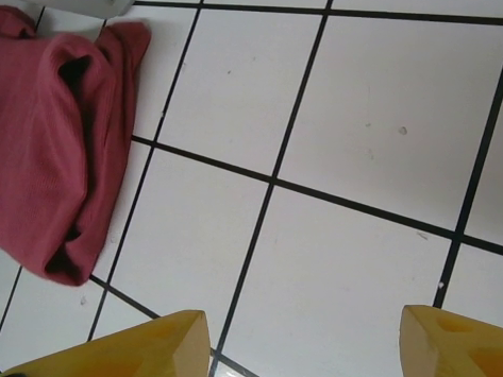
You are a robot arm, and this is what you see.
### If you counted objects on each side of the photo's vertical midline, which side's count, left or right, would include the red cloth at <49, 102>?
Left.

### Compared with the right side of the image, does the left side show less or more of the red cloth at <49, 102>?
More.

